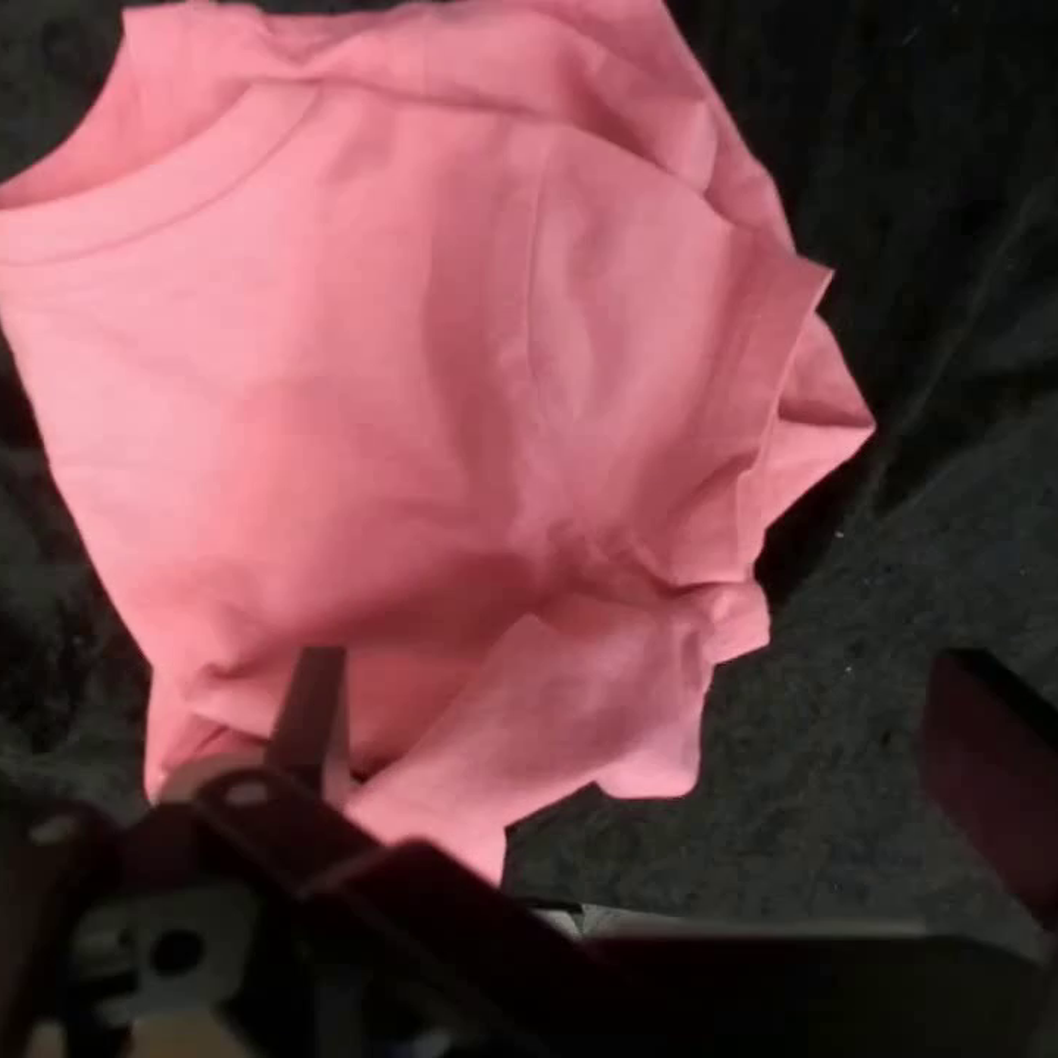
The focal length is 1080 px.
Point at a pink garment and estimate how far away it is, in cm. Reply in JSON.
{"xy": [329, 397], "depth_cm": 24.2}
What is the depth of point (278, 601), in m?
0.256
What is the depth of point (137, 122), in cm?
23.9
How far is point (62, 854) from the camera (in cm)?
10.3
